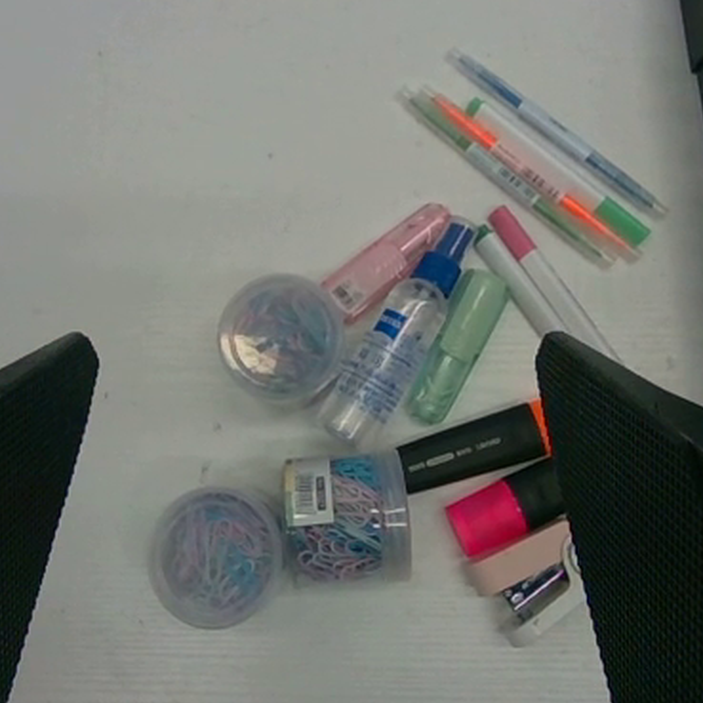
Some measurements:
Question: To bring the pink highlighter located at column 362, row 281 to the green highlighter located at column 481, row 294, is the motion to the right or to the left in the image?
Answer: right

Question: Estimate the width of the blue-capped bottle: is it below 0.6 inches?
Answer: no

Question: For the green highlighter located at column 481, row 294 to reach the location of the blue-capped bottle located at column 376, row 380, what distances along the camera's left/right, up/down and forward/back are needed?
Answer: 2.2 inches left, 1.6 inches down and 1.1 inches back

